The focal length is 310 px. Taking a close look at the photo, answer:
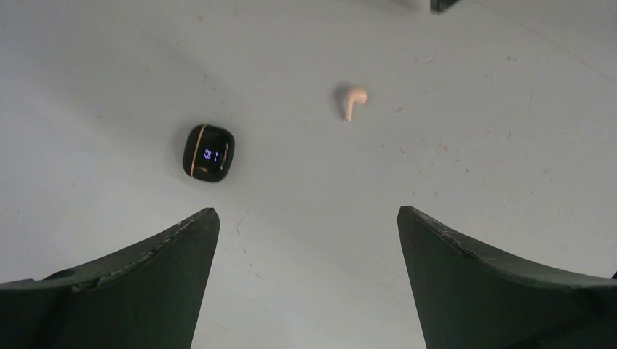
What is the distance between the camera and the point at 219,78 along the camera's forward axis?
12.09 inches

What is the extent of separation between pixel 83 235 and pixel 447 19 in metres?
0.421

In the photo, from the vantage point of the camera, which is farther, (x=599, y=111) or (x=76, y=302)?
(x=599, y=111)

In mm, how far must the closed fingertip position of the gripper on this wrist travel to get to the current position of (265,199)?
163

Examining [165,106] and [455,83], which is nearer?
[455,83]

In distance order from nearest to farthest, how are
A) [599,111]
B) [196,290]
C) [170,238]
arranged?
[170,238] → [196,290] → [599,111]

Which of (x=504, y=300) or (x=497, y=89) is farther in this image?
(x=497, y=89)

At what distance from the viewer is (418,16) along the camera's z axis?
0.944ft

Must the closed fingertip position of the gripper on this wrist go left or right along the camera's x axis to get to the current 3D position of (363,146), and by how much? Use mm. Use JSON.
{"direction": "right", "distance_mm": 51}

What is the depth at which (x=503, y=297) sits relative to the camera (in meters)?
0.068

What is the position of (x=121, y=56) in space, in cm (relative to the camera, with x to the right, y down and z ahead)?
(-19.3, -12.1, 31.7)

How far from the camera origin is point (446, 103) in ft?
0.946

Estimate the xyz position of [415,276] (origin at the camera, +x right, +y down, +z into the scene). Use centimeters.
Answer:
(4.1, 4.0, 12.2)

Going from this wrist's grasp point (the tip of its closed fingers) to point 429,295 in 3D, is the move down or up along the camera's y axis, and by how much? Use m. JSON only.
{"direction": "down", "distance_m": 0.023}

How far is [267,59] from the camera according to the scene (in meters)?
0.302

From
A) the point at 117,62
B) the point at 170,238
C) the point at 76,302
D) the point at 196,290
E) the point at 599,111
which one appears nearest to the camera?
the point at 76,302

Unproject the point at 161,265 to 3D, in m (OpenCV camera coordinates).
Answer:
(-0.046, 0.028, 0.095)

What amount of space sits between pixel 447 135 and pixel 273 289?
8.73 inches

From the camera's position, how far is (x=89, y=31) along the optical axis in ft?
1.048

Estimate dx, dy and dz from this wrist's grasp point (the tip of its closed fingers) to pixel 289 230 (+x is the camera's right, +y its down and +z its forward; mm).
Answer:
(-19, 35, 156)

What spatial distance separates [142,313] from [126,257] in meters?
0.016

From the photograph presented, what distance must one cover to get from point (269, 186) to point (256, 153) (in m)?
0.035

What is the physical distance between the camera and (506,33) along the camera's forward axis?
0.282 m

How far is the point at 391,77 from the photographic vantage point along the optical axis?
292 millimetres

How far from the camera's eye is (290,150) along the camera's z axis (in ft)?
0.993

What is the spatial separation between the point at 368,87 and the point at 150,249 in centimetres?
24.8

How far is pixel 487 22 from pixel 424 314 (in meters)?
0.281
